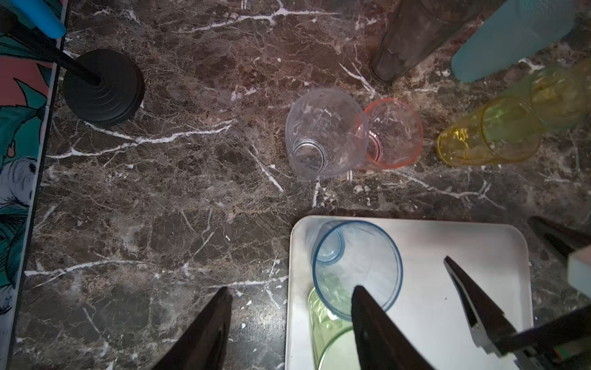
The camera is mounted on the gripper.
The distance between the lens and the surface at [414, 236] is 335 millimeters.
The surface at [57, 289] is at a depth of 302 millimeters.
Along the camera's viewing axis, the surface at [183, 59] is 349 millimeters out.
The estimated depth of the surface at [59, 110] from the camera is 329 millimeters.
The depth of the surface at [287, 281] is 320 millimeters.
